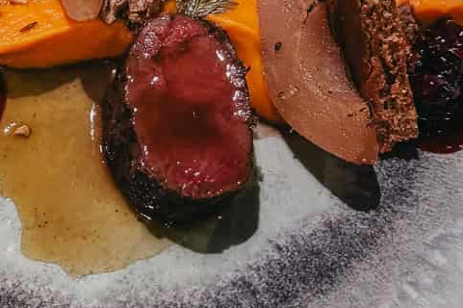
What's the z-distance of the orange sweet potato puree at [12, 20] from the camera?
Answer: Approximately 37.2 centimeters.
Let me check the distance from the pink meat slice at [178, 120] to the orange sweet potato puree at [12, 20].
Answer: Approximately 5.1 centimeters.
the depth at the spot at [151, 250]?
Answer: Approximately 35.8 centimeters.
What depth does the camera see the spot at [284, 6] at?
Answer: Approximately 37.3 centimeters.
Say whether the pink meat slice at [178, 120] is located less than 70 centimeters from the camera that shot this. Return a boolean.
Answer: True
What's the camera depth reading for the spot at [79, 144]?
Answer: Approximately 37.4 centimeters.
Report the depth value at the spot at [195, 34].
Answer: Approximately 37.0 centimeters.
